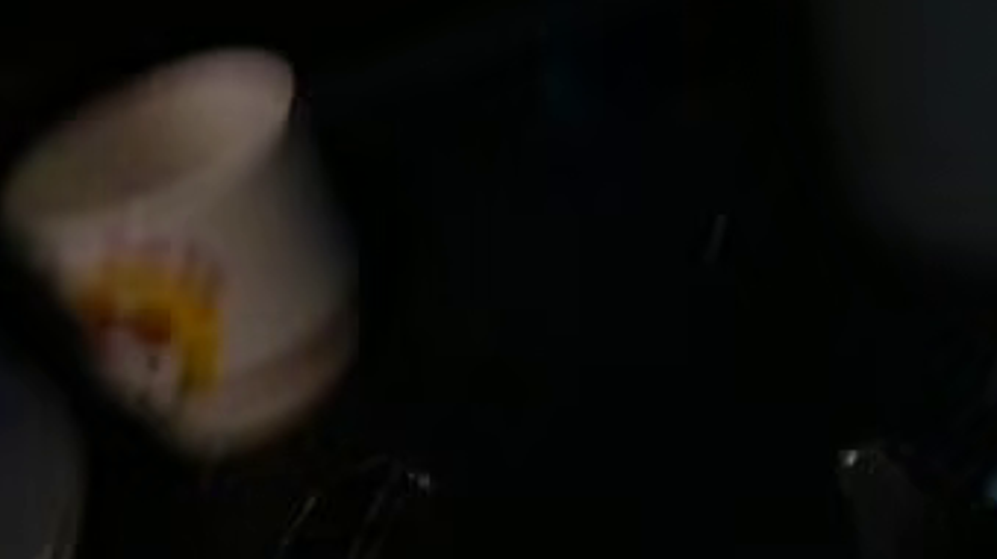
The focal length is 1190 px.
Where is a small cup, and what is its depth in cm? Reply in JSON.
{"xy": [177, 219], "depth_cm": 29.4}
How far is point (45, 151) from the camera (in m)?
0.334
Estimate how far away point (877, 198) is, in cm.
32.7
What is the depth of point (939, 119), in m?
0.293
